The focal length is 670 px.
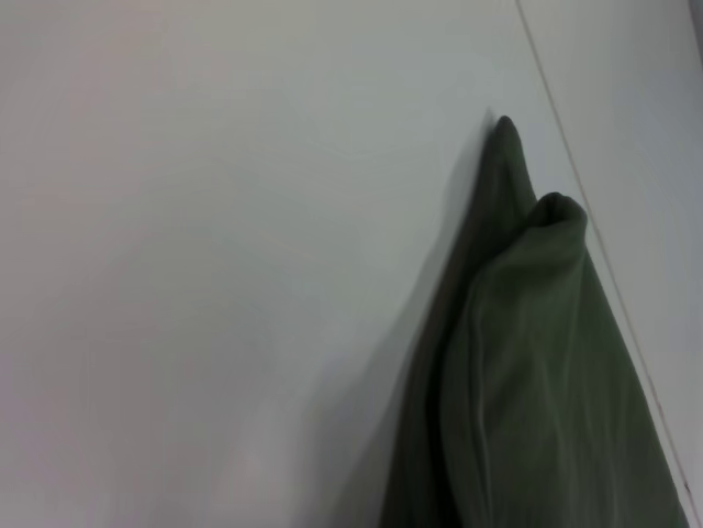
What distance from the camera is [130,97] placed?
142 mm

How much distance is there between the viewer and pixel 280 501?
0.17 m

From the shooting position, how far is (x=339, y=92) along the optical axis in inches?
8.13

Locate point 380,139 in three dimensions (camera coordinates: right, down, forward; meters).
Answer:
(0.012, -0.043, 0.224)

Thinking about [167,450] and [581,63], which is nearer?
[167,450]

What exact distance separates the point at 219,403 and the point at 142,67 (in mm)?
76

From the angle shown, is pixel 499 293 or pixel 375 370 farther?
pixel 499 293

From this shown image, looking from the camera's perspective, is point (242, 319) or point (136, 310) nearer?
point (136, 310)

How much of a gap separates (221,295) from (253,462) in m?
0.04

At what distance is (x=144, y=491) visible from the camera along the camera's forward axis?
13.6 cm

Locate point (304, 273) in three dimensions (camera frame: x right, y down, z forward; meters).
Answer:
(-0.011, 0.001, 0.185)

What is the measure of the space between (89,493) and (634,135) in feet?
1.68

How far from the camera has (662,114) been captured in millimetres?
631

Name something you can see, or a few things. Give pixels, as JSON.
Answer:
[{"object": "shirt", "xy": [528, 375]}]

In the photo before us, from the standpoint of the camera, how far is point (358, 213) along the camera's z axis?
0.687 feet

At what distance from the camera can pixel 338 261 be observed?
0.20m

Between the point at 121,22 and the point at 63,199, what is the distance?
0.138 feet

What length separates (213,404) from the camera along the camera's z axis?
0.15 meters
